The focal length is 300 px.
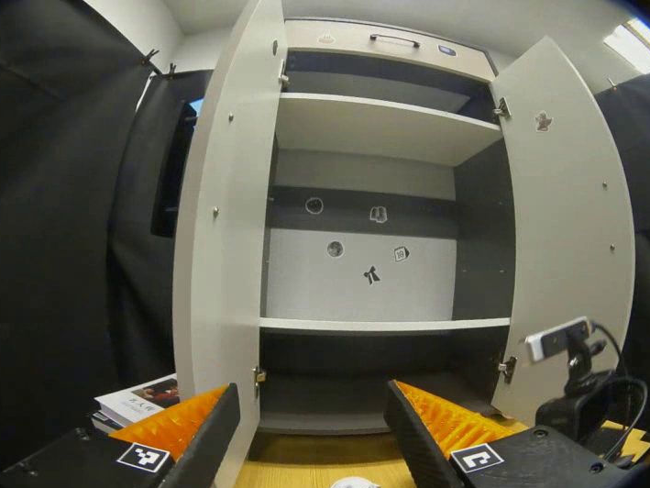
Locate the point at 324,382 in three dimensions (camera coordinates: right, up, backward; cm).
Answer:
(-0.1, -33.4, -56.3)

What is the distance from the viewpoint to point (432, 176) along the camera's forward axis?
0.726m

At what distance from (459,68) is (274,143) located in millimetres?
470

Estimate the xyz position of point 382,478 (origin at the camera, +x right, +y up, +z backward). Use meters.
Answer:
(0.102, -0.451, -0.338)

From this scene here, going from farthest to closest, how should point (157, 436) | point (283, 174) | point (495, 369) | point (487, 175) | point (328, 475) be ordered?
1. point (283, 174)
2. point (487, 175)
3. point (495, 369)
4. point (328, 475)
5. point (157, 436)

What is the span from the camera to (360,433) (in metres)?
0.375

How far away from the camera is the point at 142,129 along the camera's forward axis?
0.811 meters

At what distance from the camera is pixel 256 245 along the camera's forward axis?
15.14 inches

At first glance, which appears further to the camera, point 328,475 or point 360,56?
point 360,56

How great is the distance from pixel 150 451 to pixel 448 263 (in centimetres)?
75.6

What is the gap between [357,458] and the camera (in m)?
0.409

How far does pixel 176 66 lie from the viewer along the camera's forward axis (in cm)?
97.9

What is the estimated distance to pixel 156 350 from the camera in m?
0.715

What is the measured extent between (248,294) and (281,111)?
1.341ft

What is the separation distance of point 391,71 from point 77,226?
2.971 feet

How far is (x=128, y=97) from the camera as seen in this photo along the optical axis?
73.1 centimetres

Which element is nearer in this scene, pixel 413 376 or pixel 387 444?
pixel 387 444

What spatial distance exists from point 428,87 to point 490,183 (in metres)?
0.297

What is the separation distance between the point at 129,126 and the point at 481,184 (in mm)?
1087

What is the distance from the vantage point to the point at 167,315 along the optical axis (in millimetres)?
728

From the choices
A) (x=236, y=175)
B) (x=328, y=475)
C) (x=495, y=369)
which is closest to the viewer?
(x=236, y=175)

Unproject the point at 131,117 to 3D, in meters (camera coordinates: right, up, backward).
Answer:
(-0.668, 0.513, -0.769)

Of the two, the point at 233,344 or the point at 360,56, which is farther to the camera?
the point at 360,56
